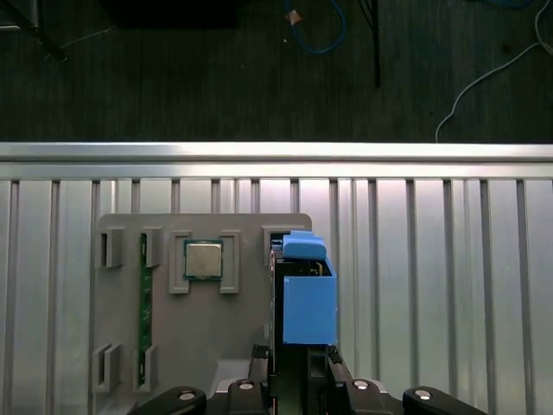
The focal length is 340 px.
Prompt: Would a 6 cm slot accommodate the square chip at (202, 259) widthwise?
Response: yep

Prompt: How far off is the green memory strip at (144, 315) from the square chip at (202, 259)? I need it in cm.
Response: 7.1 cm

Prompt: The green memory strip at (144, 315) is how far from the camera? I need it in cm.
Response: 30.7 cm

